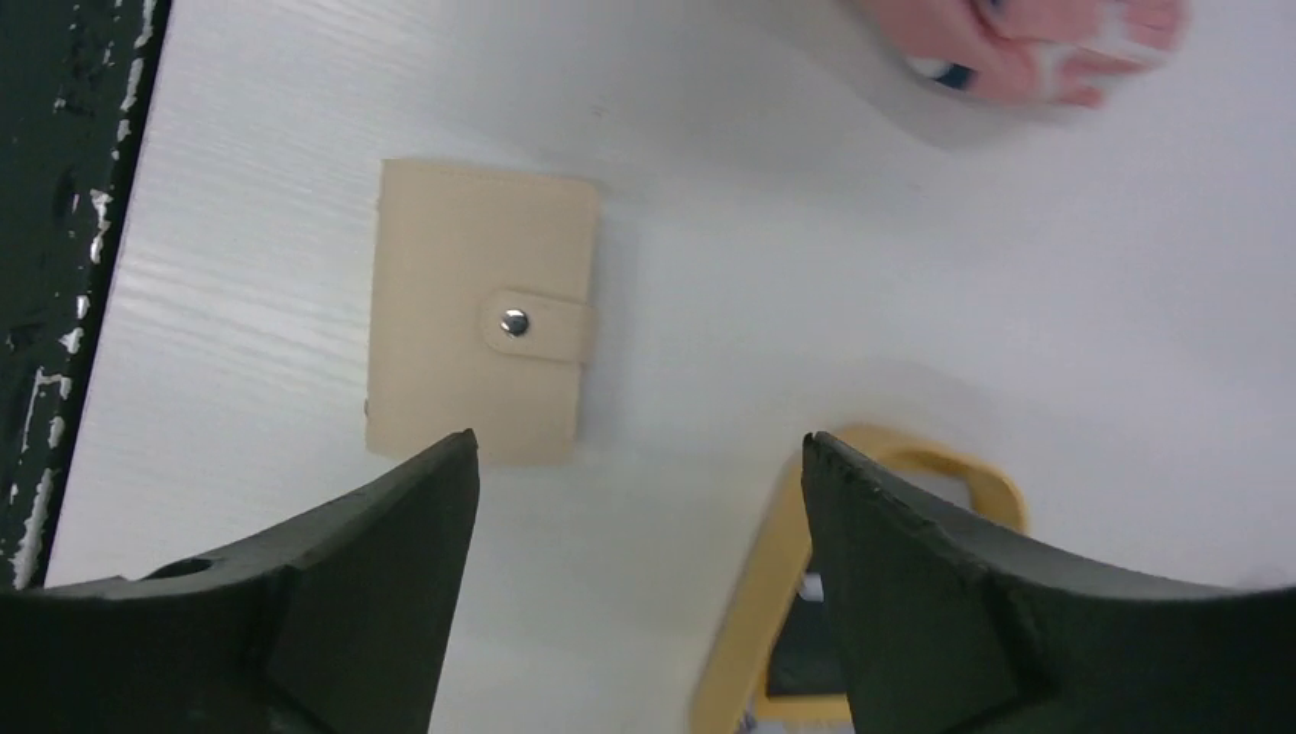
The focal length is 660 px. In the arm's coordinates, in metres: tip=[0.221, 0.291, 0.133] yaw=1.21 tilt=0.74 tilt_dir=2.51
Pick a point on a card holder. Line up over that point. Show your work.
Card holder: pixel (483, 256)
Going straight down, the gripper lands at: (578, 371)
Gap right in the image ≈ -0.032 m
Gap up in the image ≈ 0.041 m
Image right, in the arm's axes = (cos(yaw), sin(yaw)) = (cos(1.21), sin(1.21)) = (0.353, 0.936)
Image up, in the arm's axes = (-sin(yaw), cos(yaw)) = (-0.936, 0.353)
Move = gap right × image right + gap up × image up = -0.032 × (0.353, 0.936) + 0.041 × (-0.936, 0.353) = (-0.050, -0.015) m
Goal = tip + move = (0.221, 0.291) + (-0.050, -0.015) = (0.171, 0.276) m
Distance to move = √((-0.050)² + (-0.015)²) = 0.052 m
Lined up before moving (within 0.02 m)? 0.052 ≥ 0.02, so no
